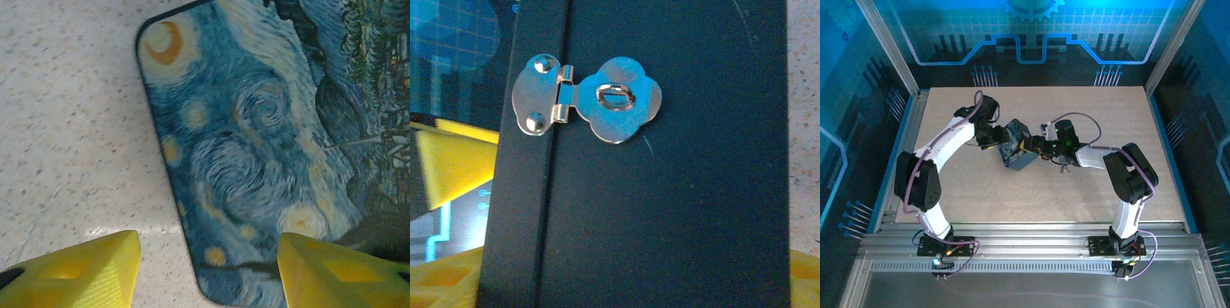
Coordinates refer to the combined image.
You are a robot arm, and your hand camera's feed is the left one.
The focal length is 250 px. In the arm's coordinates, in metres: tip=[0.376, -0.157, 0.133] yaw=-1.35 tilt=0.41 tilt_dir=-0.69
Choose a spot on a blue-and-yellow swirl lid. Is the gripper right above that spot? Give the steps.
Blue-and-yellow swirl lid: at (256, 142)
Going straight down, the gripper lands at: (177, 191)
Gap right in the picture ~ 0.039 m
Gap up in the picture ~ 0.030 m
Picture right, in the arm's axes = (cos(yaw), sin(yaw)) = (cos(-1.35), sin(-1.35)) = (0.219, -0.976)
Picture up, in the arm's axes = (-sin(yaw), cos(yaw)) = (0.976, 0.219)
Move = gap right * picture right + gap up * picture up = 0.039 * (0.219, -0.976) + 0.030 * (0.976, 0.219) = (0.038, -0.031) m
Target = tip + move = (0.376, -0.157) + (0.038, -0.031) = (0.414, -0.188) m
Length of the move = sqrt(0.038**2 + (-0.031)**2) = 0.049 m
Lined up (within 0.02 m)? 0.049 >= 0.02, so no
